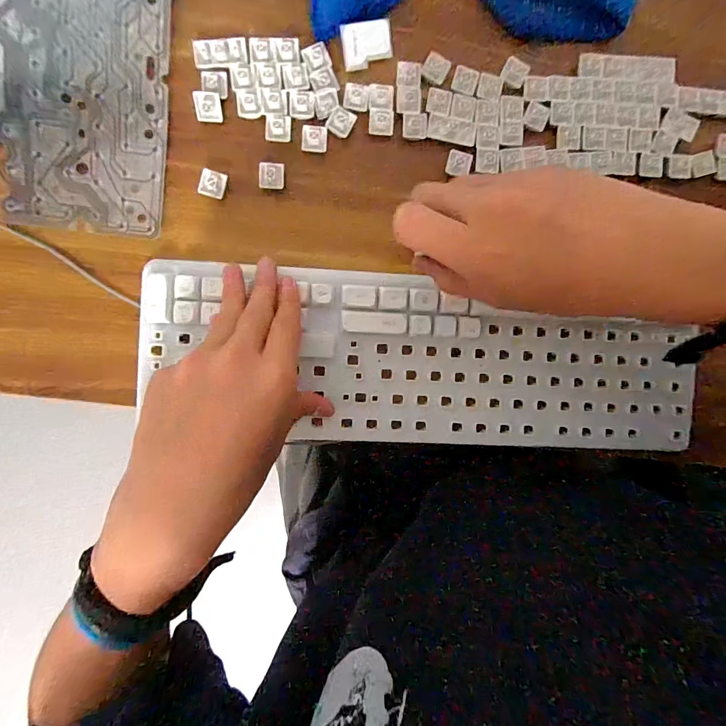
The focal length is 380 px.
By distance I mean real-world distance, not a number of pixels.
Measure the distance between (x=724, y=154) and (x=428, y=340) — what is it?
11.14 inches

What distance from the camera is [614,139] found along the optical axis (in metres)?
0.298

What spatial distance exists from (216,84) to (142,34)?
0.055 metres

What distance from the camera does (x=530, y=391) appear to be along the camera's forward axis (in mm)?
301

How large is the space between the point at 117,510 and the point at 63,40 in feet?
1.016

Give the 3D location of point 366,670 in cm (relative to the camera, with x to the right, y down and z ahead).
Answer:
(0.2, 19.2, 23.9)

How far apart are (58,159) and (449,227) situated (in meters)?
0.278

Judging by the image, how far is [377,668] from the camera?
240 mm

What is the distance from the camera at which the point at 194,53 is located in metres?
0.273

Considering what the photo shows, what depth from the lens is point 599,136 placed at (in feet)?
0.971

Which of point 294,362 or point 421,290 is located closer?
point 294,362

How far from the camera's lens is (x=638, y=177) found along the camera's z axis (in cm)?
30.5

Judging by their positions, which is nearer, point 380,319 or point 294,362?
point 294,362

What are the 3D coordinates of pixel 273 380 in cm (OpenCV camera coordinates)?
(-5.0, 1.0, 21.3)

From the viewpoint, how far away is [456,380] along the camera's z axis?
0.978ft

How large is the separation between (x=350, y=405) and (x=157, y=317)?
0.154m

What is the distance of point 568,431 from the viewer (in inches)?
12.08

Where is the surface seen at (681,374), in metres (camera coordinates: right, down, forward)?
(0.256, 0.009, 0.309)

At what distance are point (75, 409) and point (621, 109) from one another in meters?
0.590

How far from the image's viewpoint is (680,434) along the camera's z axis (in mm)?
313
